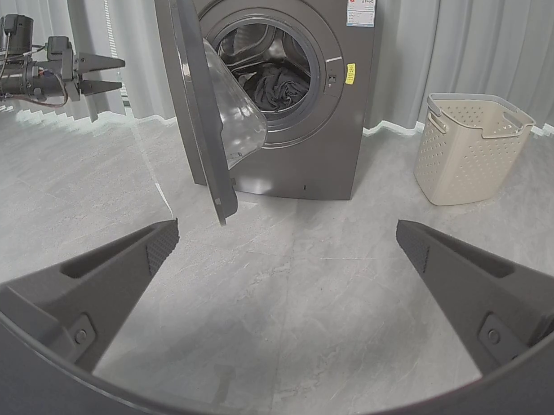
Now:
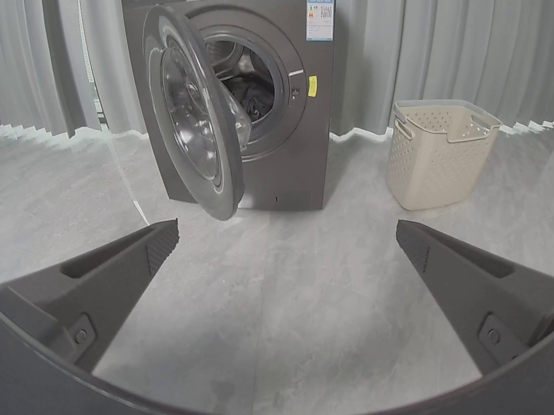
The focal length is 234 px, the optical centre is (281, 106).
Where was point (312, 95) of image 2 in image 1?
[349, 83]
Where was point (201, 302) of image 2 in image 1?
[225, 290]
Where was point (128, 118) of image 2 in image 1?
[151, 102]
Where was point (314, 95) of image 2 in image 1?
[352, 83]
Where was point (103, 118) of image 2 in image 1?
[127, 102]
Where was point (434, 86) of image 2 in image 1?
[467, 80]
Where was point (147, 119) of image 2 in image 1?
[176, 103]
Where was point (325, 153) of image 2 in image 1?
[358, 142]
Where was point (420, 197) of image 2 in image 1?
[449, 192]
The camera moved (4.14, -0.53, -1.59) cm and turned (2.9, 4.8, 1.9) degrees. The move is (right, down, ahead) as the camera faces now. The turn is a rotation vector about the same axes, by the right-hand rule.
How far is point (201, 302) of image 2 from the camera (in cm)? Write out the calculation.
Match in image 1: (225, 290)
Lens distortion: too large to triangulate
Depth by eye ≈ 49.4 cm
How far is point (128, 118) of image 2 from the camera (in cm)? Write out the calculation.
Match in image 1: (151, 102)
Lens distortion: too large to triangulate
Depth by eye ≈ 134.7 cm
